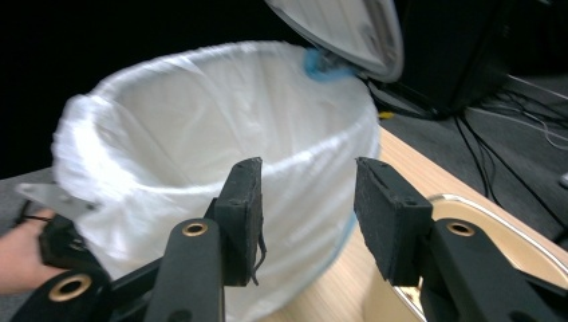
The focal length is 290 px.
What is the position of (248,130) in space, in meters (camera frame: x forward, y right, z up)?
(0.361, -0.043, 0.037)

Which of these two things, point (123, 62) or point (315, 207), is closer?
point (315, 207)

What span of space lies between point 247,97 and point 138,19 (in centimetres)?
73.5

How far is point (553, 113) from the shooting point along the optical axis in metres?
1.714

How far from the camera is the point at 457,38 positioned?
142.2cm

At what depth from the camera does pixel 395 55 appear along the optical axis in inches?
7.08

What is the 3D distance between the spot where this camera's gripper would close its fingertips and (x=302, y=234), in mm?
114

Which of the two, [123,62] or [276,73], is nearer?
[276,73]

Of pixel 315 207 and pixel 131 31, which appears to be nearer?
pixel 315 207

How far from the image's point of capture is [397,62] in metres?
0.185

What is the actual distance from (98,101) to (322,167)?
177 mm

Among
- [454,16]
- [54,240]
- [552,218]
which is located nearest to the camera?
[54,240]

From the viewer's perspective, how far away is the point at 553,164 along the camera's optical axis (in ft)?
4.787

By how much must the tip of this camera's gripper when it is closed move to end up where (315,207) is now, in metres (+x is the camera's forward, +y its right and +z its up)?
(0.097, 0.014, -0.027)

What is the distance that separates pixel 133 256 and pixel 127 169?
52 mm

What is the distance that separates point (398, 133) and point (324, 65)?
148.8cm

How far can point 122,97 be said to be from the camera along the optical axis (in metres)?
0.248

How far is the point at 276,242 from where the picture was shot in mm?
204

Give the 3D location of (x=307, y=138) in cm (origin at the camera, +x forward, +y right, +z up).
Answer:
(32.0, 2.6, 2.4)

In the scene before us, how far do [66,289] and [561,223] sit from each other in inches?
66.06

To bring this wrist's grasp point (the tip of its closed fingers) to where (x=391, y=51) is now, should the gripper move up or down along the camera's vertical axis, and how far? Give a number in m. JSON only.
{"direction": "up", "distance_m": 0.074}

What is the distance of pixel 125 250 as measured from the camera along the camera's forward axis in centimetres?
17.0

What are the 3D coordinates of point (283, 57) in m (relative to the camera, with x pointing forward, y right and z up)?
(0.303, 0.000, 0.108)

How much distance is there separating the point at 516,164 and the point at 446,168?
1.206 ft

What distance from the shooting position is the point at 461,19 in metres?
1.368

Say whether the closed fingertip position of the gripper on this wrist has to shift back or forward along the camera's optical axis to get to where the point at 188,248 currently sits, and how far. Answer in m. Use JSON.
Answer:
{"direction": "back", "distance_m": 0.051}

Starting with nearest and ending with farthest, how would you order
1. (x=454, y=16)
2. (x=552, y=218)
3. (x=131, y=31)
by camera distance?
(x=131, y=31)
(x=552, y=218)
(x=454, y=16)
